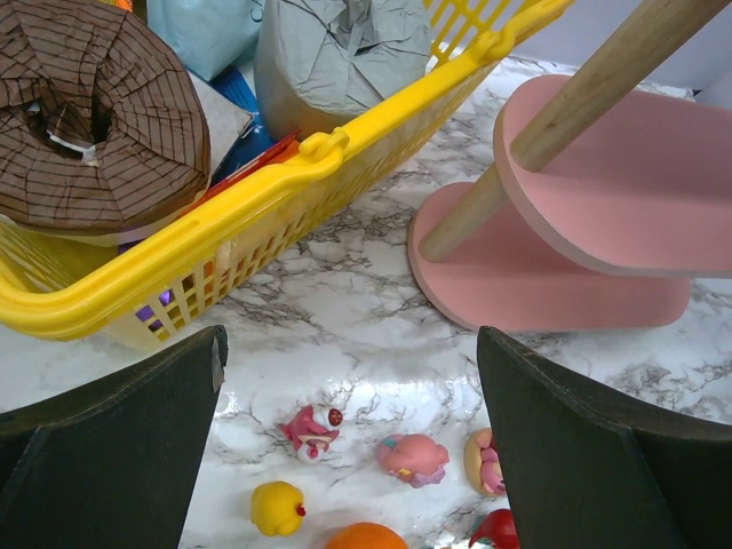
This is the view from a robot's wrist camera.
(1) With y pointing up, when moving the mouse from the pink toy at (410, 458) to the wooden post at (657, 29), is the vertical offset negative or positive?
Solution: positive
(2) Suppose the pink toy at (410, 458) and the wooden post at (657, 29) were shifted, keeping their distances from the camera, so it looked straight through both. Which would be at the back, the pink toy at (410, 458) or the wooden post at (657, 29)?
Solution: the pink toy
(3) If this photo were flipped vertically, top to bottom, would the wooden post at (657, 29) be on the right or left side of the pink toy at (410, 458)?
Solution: right
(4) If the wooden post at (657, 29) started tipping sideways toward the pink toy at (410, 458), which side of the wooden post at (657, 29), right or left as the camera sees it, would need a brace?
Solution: left
